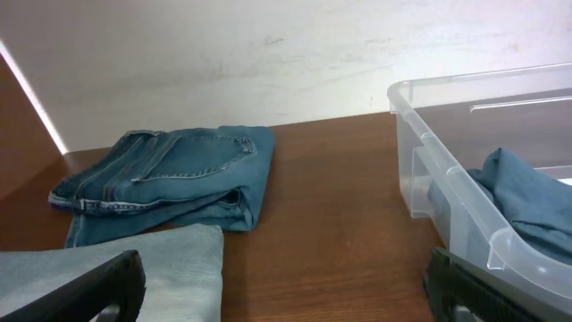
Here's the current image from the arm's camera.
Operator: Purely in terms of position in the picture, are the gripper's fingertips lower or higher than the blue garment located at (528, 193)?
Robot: Lower.
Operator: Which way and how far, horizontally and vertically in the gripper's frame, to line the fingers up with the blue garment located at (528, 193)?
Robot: 21.2 cm to the right; 6.4 cm down.
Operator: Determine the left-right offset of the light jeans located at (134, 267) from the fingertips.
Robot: 4.7 cm to the left.
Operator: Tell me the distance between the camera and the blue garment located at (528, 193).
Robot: 25.1 cm.
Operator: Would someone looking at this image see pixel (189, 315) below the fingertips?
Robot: Yes.
